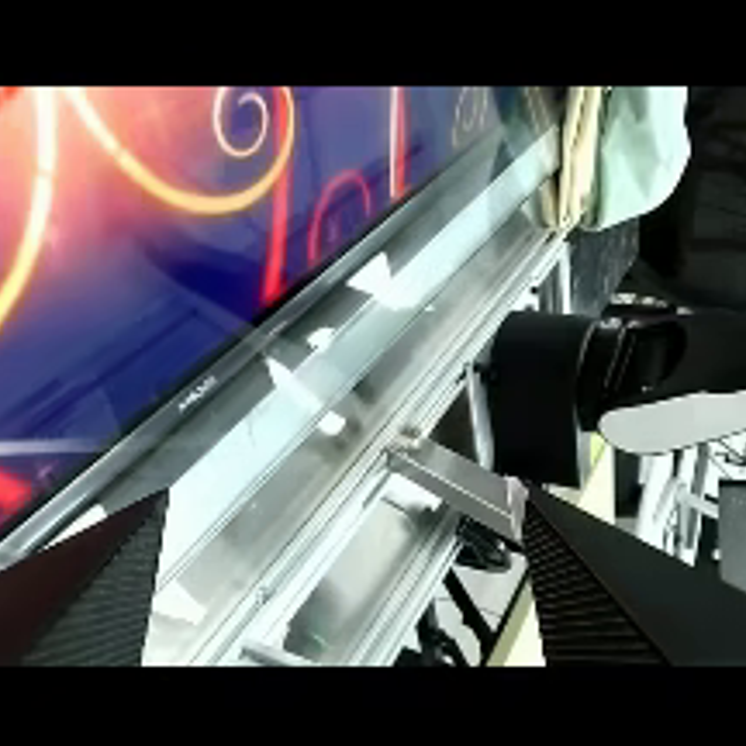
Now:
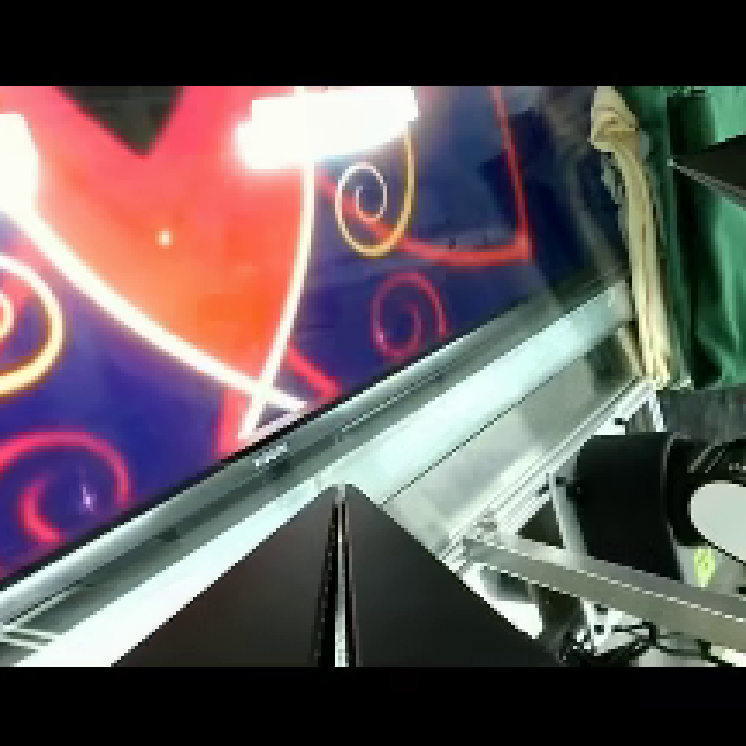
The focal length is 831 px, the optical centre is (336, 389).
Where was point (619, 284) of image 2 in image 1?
[552, 129]
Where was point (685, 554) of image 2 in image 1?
[584, 437]
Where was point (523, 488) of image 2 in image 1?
[442, 379]
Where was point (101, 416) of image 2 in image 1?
[14, 402]
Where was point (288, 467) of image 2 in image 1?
[217, 405]
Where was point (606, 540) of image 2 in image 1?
[511, 421]
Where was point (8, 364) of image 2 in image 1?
out of view
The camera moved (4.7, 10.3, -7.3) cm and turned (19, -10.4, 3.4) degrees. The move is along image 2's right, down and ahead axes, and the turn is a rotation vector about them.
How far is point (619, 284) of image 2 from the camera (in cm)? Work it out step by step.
In image 1: (552, 129)
Lens distortion: small
Corrected for the turn = (552, 129) rotated by (-19, 10.4, -3.4) degrees = (700, 389)
Parallax in y = 389 − 284 = 105 px
Pixels from centre = 389 − 389 = 0 px
Depth = (focal length × move down − pixels from centre × move ahead) / parallax = (831 × 10.3 − 0 × (-7.3)) / 105 = (8559.3 − 0) / 105 = 8559.3 / 105 = 81.5 cm
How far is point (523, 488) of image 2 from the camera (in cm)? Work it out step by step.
In image 1: (442, 379)
Lens distortion: small
Corrected for the turn = (442, 379) rotated by (-19, 10.4, -3.4) degrees = (620, 658)
Parallax in y = 658 − 488 = 170 px
Pixels from centre = 658 − 389 = 269 px
Depth = (focal length × move down − pixels from centre × move ahead) / parallax = (831 × 10.3 − 269 × (-7.3)) / 170 = (8559.3 − (-1963.7)) / 170 = 10523 / 170 = 61.9 cm
